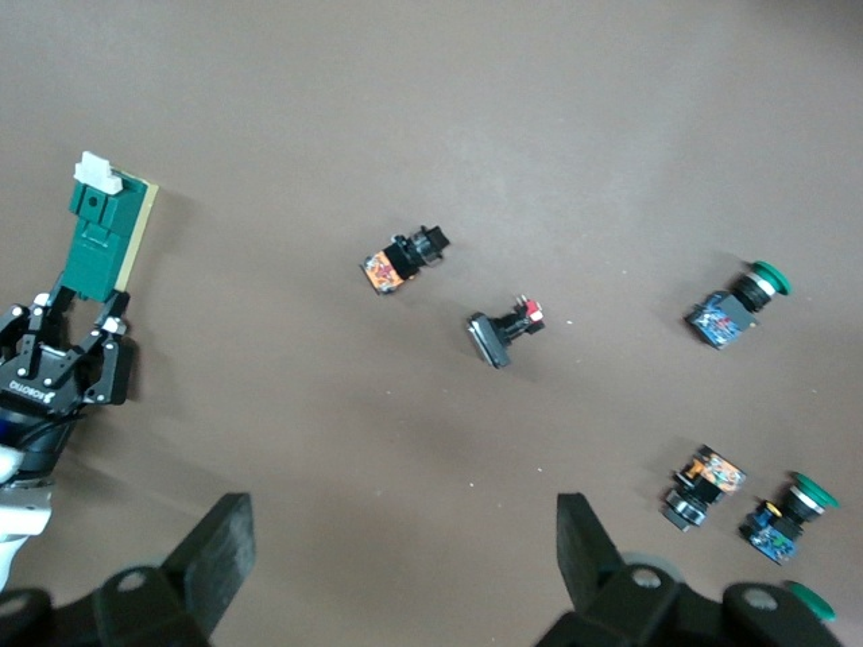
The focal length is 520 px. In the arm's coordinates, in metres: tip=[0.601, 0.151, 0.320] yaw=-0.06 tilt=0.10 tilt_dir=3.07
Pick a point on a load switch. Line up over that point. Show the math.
Load switch: pixel (104, 241)
Spot straight below the gripper: (454, 348)
Gap right in the image ≈ -0.318 m
Gap up in the image ≈ 0.104 m
Image right, in the arm's axes = (cos(yaw), sin(yaw)) = (cos(-0.06), sin(-0.06)) = (0.998, -0.060)
Image up, in the arm's axes = (-sin(yaw), cos(yaw)) = (0.060, 0.998)
Move = gap right · image right + gap up · image up = -0.318 · (0.998, -0.060) + 0.104 · (0.060, 0.998) = (-0.311, 0.123) m
Goal = tip + move = (0.601, 0.151) + (-0.311, 0.123) = (0.290, 0.274) m
Distance to move = √((-0.311)² + 0.123²) = 0.334 m
Lined up already (within 0.02 m)? 0.334 ≥ 0.02, so no
